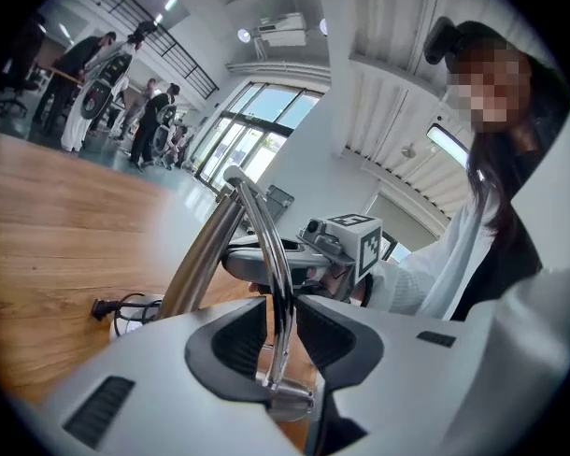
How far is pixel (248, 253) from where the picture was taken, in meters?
0.115 meters
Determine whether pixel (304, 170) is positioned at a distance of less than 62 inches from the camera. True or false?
false
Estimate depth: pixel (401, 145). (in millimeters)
1676 millimeters
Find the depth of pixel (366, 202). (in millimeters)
2642 millimeters
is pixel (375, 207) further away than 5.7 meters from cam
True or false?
false
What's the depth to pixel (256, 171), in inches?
146.6 inches
